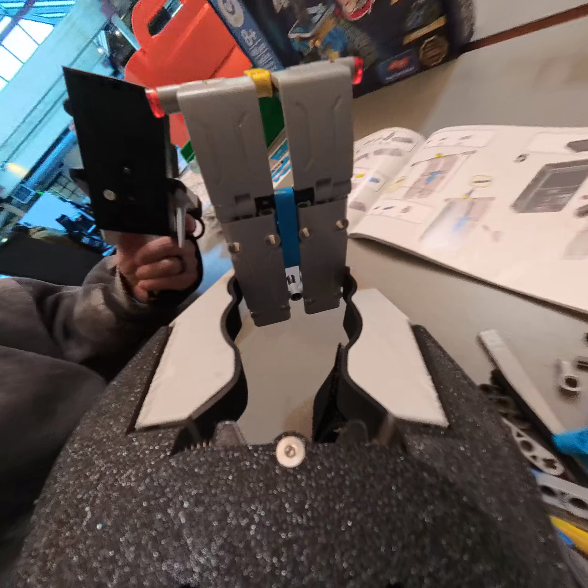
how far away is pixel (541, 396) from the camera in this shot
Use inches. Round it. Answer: 5 inches
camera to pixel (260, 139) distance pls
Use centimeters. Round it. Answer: 8 centimeters
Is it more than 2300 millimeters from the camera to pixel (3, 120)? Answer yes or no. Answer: yes
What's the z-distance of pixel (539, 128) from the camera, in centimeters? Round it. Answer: 18 centimeters
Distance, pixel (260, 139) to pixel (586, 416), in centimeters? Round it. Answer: 18 centimeters
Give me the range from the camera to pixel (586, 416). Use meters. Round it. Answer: 0.11 meters
